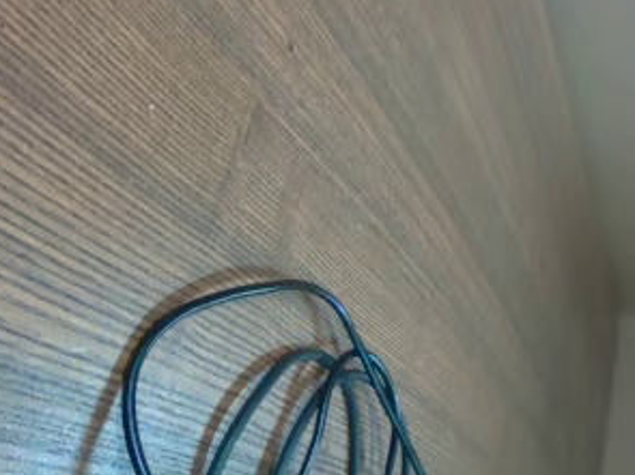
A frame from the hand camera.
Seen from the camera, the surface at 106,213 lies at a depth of 16.7 centimeters.
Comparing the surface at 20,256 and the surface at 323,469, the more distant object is the surface at 323,469.
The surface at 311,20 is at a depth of 24.9 centimeters.
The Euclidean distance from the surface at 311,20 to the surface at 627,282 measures 83.5 centimeters.
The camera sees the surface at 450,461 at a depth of 39.7 centimeters.
